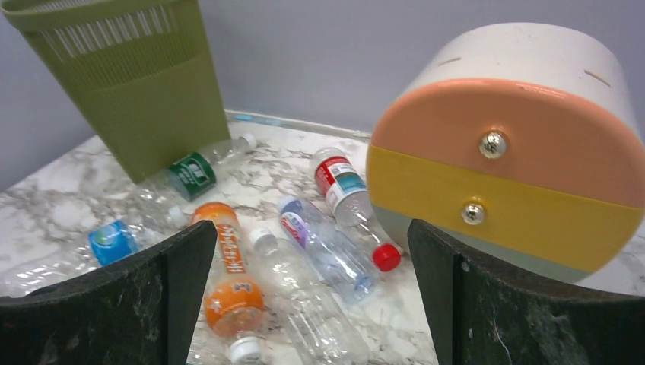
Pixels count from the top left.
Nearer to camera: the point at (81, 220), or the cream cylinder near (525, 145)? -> the cream cylinder near (525, 145)
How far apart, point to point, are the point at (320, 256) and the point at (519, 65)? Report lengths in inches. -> 11.0 inches
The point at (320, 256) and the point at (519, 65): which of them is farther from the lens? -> the point at (320, 256)
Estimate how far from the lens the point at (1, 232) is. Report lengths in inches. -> 21.5 inches
